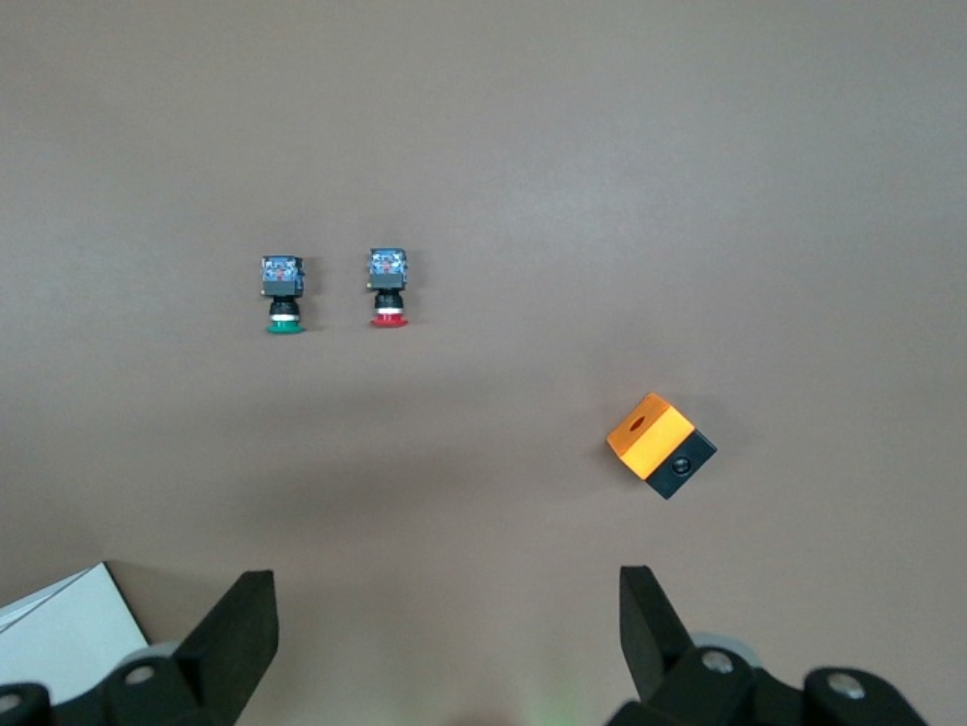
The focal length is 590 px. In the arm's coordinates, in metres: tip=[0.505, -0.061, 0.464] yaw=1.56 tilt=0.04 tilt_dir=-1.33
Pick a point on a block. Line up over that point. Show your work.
Block: at (659, 445)
Spot straight below the gripper: (489, 365)
Gap right in the image ≈ 0.166 m
Gap up in the image ≈ -0.069 m
Image right, in the arm's axes = (cos(yaw), sin(yaw)) = (cos(1.56), sin(1.56)) = (0.011, 1.000)
Image up, in the arm's axes = (-sin(yaw), cos(yaw)) = (-1.000, 0.011)
Move = gap right × image right + gap up × image up = 0.166 × (0.011, 1.000) + (-0.069) × (-1.000, 0.011) = (0.071, 0.165) m
New position = tip + move = (0.505, -0.061) + (0.071, 0.165) = (0.576, 0.104) m
Distance to move = √(0.071² + 0.165²) = 0.180 m
Lined up before moving (within 0.02 m)? 0.180 ≥ 0.02, so no
